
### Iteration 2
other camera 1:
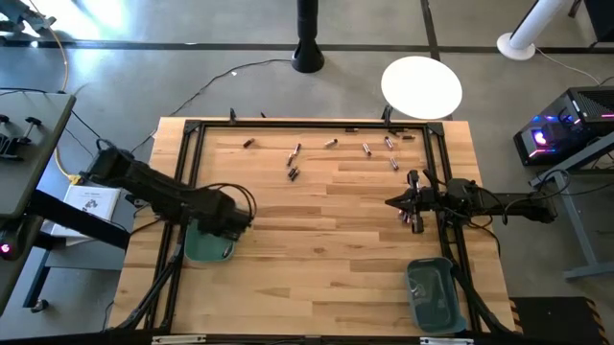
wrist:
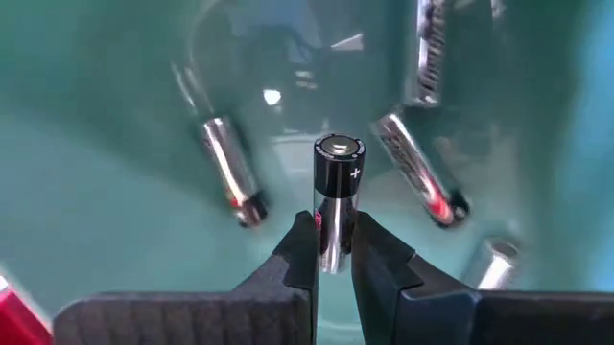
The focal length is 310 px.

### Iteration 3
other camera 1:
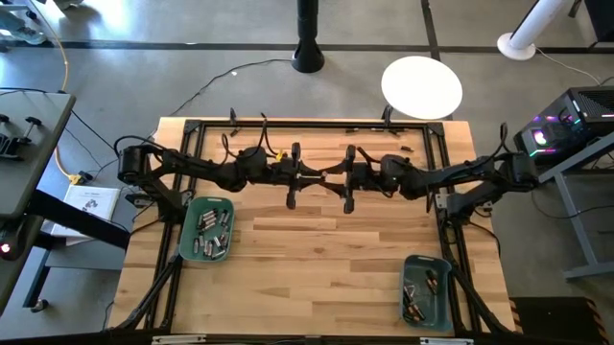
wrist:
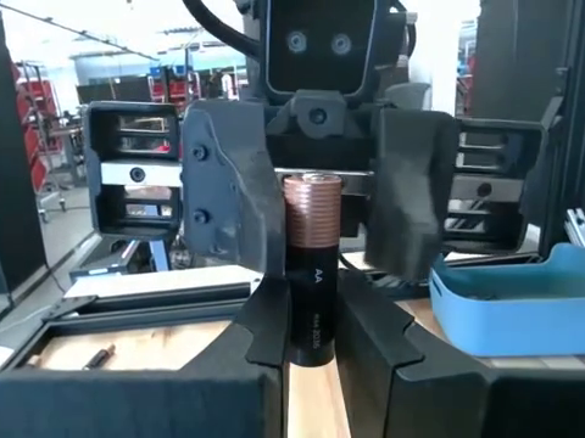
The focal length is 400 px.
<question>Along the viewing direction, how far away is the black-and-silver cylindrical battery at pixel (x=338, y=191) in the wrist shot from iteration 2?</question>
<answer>0.087 meters</answer>
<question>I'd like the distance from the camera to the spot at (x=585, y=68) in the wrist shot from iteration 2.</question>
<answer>0.091 meters</answer>
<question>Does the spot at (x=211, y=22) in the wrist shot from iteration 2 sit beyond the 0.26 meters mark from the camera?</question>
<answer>no</answer>
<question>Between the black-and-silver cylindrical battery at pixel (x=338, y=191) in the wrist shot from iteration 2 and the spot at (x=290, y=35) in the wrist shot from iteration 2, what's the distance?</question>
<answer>0.059 meters</answer>
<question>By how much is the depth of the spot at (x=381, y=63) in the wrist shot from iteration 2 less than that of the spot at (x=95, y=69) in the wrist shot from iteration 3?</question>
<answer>4.184 meters</answer>
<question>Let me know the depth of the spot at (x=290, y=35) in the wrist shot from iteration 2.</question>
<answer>0.108 meters</answer>
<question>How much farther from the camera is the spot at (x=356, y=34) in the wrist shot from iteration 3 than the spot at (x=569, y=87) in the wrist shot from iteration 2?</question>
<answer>0.071 meters</answer>
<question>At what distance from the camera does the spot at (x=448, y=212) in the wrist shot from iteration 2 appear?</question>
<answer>0.125 meters</answer>
